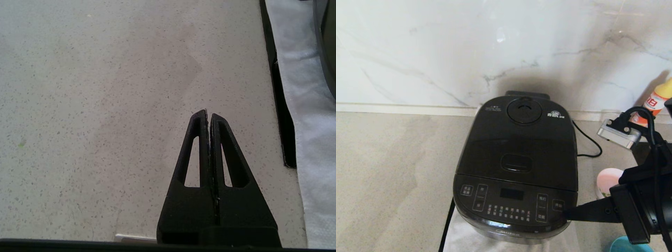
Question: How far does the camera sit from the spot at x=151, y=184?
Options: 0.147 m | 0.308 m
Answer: 0.308 m

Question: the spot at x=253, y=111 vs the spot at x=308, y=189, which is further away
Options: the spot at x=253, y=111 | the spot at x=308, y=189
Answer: the spot at x=253, y=111

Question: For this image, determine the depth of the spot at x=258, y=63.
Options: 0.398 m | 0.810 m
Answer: 0.398 m

